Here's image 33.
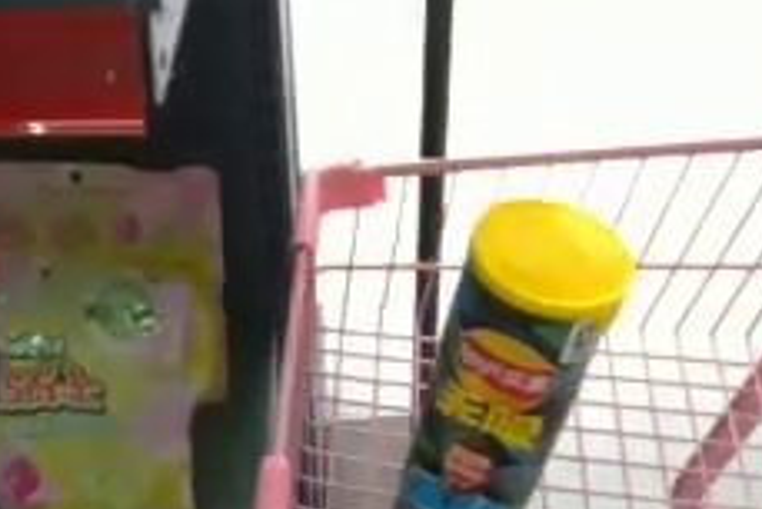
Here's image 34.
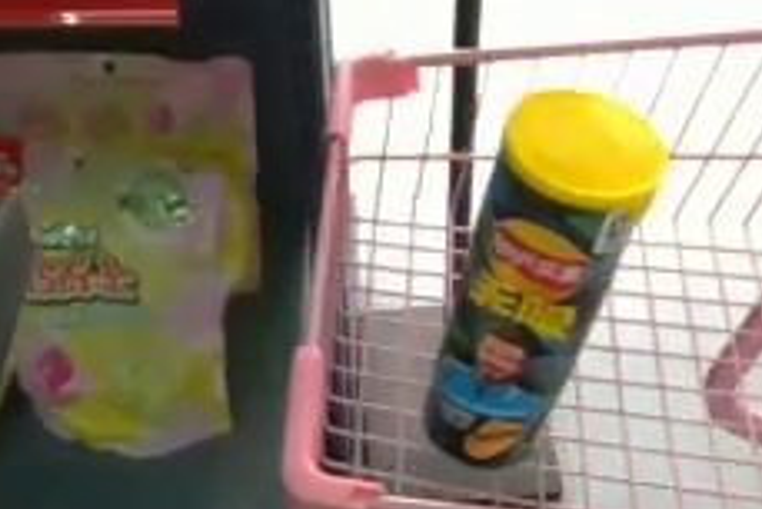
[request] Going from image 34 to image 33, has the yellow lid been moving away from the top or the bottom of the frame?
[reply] the top
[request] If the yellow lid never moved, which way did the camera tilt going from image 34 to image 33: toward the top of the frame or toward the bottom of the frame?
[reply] toward the top of the frame
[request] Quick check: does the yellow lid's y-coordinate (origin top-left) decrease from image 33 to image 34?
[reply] yes
